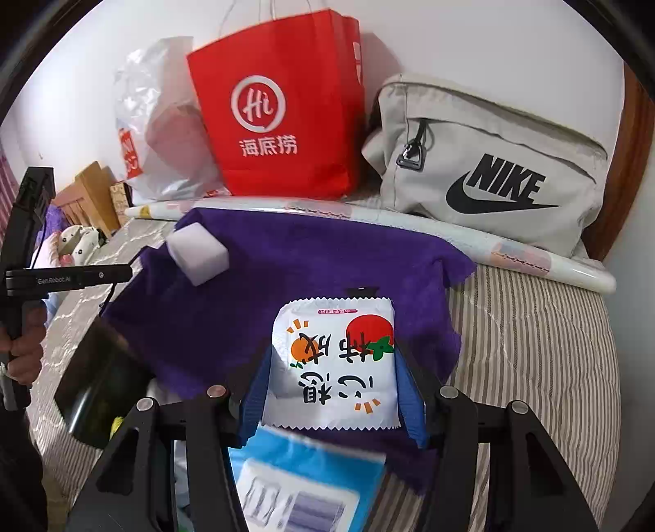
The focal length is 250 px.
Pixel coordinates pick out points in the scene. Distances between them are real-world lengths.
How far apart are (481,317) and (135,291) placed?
0.388 metres

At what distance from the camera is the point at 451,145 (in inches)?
8.81

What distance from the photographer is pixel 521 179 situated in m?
0.201

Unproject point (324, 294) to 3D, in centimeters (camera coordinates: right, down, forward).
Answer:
(-0.9, 1.5, 24.6)

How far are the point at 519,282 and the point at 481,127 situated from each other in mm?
182

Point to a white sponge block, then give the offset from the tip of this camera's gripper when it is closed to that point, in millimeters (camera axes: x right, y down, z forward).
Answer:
(199,253), offset (-151, -65, 125)

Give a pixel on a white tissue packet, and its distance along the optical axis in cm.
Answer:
[334, 364], 9.9 cm

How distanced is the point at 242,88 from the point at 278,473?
0.394 meters

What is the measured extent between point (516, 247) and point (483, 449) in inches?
8.22

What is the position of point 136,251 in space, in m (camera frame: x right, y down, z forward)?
(-0.349, -0.048, 0.345)

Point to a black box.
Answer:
(98,385)

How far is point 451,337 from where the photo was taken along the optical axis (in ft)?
0.543

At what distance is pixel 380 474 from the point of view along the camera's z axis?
10.0 cm

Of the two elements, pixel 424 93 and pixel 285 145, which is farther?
pixel 285 145

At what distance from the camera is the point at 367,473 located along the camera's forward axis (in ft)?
0.327

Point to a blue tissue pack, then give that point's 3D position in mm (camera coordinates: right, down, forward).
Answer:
(303, 479), at (-15, 103, 98)

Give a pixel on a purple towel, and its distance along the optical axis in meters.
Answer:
(295, 265), 0.274 meters

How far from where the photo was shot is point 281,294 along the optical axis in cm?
25.1

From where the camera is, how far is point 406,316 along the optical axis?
20.6cm

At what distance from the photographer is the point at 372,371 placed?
0.321ft

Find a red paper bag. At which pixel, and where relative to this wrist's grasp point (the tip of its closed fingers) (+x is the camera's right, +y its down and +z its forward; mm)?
(283, 110), offset (-64, -250, 134)

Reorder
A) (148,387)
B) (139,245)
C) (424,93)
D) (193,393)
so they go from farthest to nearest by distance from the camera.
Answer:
(139,245)
(424,93)
(148,387)
(193,393)

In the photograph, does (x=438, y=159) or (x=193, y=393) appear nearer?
(x=193, y=393)
